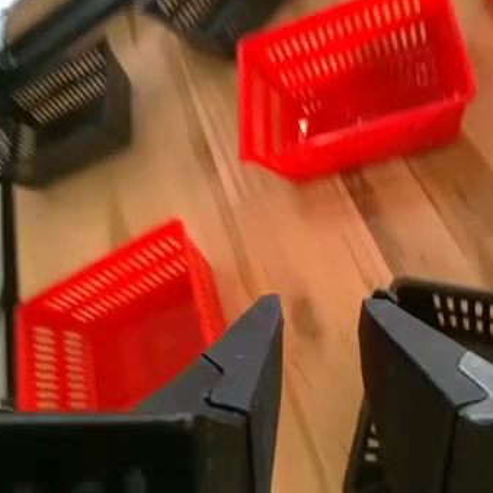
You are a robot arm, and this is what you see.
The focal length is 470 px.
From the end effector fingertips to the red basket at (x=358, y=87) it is 30 centimetres.
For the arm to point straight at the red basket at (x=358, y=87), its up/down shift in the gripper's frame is 3 centimetres up.
